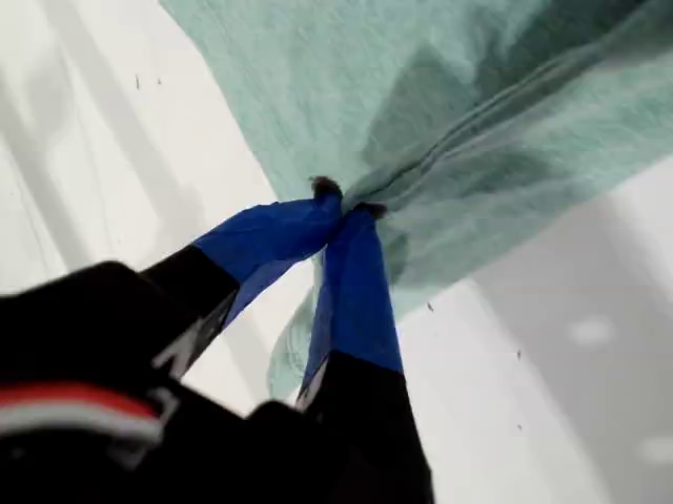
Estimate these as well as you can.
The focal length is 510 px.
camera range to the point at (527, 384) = 8.5 inches
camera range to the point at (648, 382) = 7.2 inches
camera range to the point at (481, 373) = 9.0 inches
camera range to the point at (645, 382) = 7.2 inches
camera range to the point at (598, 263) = 7.3 inches
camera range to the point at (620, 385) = 7.5 inches
